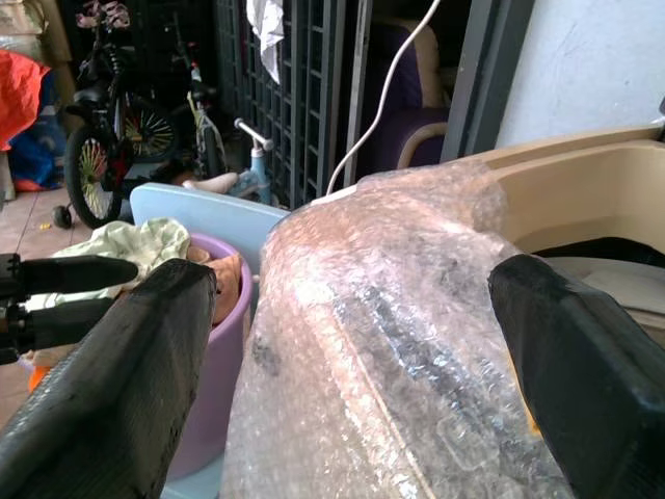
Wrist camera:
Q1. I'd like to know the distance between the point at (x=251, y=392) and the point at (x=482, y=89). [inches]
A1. 26.6

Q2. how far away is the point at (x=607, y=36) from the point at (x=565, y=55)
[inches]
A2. 2.5

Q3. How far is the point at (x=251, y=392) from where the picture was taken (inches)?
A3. 11.4

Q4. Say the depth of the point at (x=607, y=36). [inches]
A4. 23.1

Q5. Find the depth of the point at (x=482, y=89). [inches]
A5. 29.4

